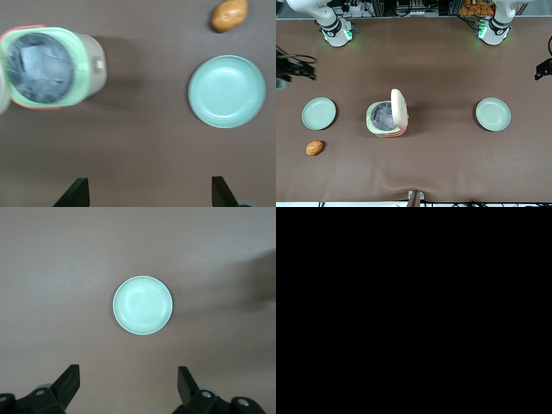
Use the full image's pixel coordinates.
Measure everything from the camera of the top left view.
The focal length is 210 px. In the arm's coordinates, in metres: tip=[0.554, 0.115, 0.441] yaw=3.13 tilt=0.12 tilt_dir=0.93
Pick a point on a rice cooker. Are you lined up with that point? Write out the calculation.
Rice cooker: at (50, 67)
Spot straight below the gripper: (173, 86)
Error right in the picture ~ -0.236 m
Error up in the picture ~ 0.067 m
Picture right, in the arm's axes = (cos(yaw), sin(yaw)) = (cos(3.13), sin(3.13)) = (-1.000, 0.012)
Picture up, in the arm's axes = (-sin(yaw), cos(yaw)) = (-0.012, -1.000)
Move = error right * picture right + error up * picture up = -0.236 * (-1.000, 0.012) + 0.067 * (-0.012, -1.000) = (0.235, -0.070) m
Goal = tip + move = (0.554, 0.115) + (0.235, -0.070) = (0.789, 0.045) m
Distance to move = sqrt(0.235**2 + (-0.070)**2) = 0.245 m
Lined up (within 0.02 m)? 0.245 >= 0.02, so no
